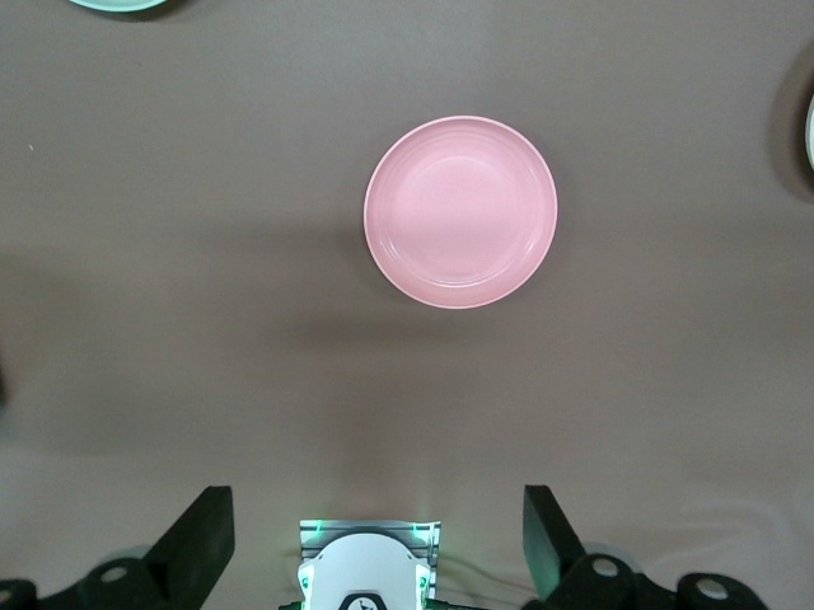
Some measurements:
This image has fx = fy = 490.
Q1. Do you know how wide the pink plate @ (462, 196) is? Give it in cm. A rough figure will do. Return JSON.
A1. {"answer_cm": 20}

